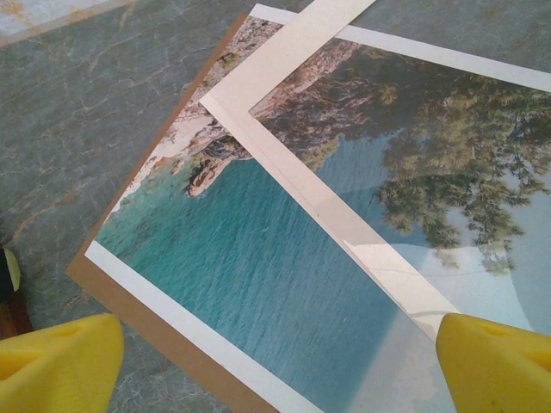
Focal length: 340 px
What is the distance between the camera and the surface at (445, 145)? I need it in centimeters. around 24.4 centimeters
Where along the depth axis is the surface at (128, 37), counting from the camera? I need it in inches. around 15.2 inches
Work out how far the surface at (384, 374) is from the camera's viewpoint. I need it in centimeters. around 20.6 centimeters
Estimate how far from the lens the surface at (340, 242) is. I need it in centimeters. around 24.0 centimeters
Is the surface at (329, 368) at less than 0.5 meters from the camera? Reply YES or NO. YES
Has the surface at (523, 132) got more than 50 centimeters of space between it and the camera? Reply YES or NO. NO
